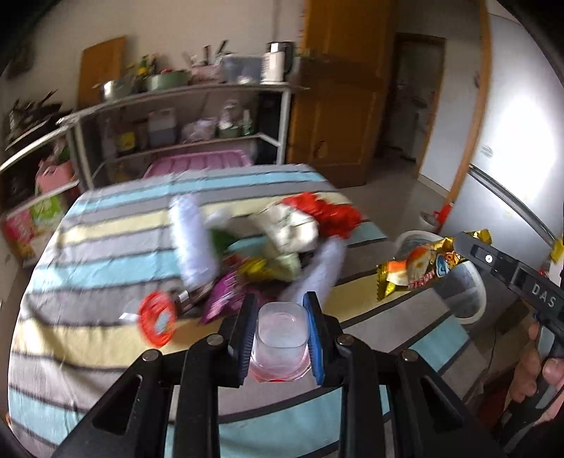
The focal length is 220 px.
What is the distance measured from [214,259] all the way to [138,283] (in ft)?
0.346

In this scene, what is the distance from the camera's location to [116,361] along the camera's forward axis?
0.433 ft

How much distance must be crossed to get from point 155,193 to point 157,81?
0.727 meters

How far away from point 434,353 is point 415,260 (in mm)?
139

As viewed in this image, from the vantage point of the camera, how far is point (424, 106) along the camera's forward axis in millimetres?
2441

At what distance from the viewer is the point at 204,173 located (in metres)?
0.430

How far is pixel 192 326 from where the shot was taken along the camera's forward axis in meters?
0.179

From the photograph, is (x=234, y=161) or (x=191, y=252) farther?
(x=234, y=161)

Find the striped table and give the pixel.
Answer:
(87, 254)

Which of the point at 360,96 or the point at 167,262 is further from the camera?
the point at 360,96

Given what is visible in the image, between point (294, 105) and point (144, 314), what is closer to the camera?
point (144, 314)

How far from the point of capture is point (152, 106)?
897 mm

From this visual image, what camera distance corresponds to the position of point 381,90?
1.166 m

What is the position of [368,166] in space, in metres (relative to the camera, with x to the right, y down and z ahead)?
(0.738, -0.630, 1.609)

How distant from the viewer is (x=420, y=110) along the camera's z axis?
254.3 centimetres

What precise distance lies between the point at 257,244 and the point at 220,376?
0.219 metres

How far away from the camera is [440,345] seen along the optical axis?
0.170 m

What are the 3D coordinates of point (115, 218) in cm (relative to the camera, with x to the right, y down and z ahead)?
(-27.8, -4.1, 29.1)

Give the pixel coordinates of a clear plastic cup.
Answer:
(281, 344)
